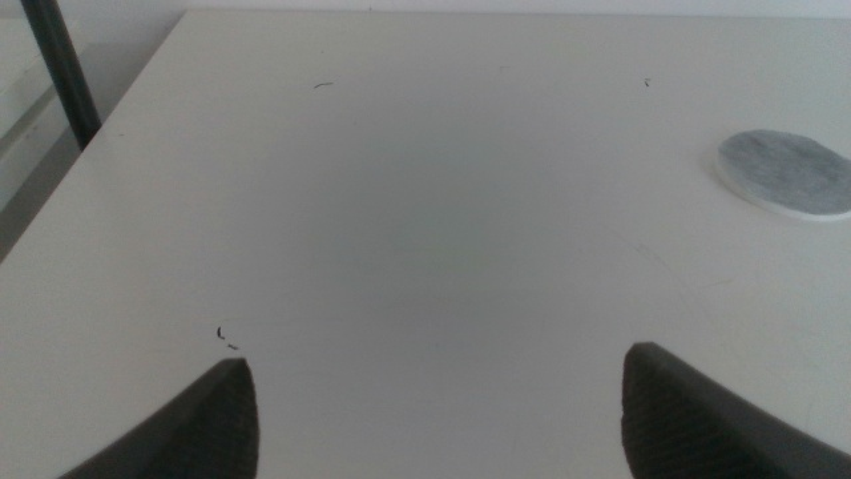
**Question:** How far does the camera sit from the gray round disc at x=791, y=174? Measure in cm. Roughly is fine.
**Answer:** 36 cm

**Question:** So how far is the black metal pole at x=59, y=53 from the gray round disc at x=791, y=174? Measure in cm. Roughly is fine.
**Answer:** 45 cm

